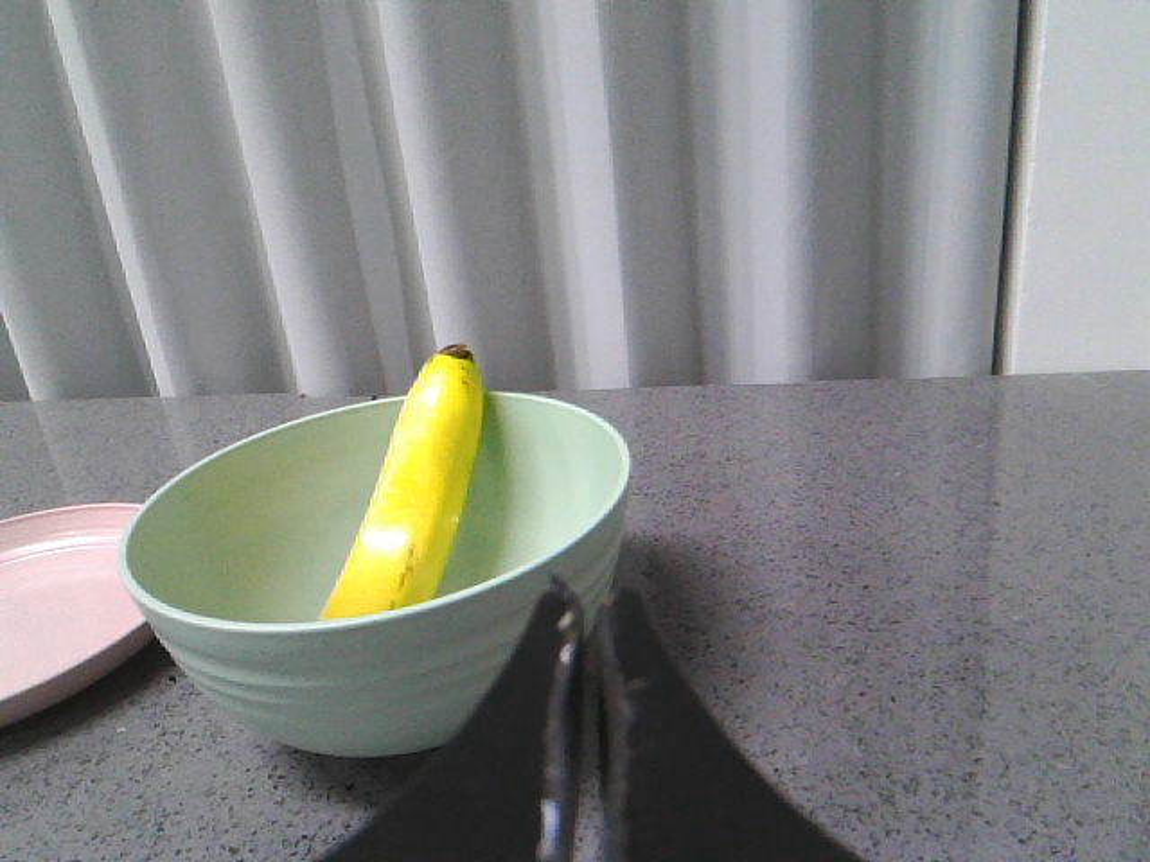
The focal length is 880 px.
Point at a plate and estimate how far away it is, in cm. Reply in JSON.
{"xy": [45, 604], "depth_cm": 47.3}
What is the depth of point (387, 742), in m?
0.300
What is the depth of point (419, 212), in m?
0.695
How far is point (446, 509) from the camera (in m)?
0.394
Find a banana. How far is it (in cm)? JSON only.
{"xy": [415, 494], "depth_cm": 38.8}
